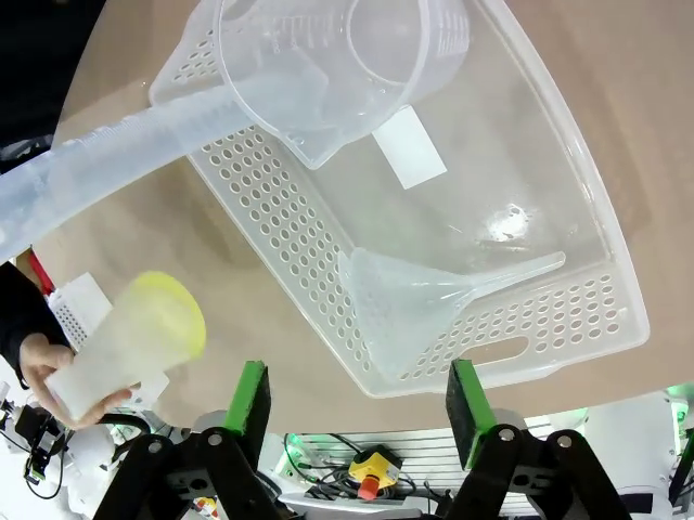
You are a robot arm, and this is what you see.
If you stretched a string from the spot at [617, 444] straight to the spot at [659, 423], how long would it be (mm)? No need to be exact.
roughly 66 mm
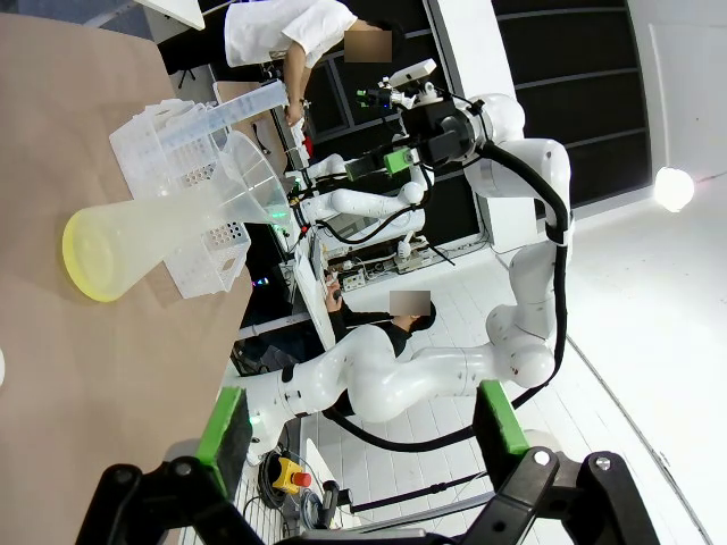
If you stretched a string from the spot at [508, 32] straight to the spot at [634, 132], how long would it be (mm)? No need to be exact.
roughly 2054 mm
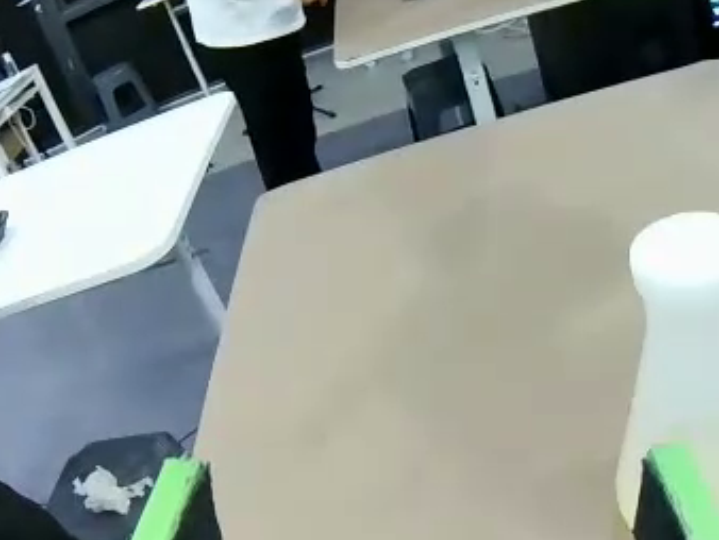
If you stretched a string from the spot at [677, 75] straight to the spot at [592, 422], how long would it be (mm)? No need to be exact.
roughly 530 mm
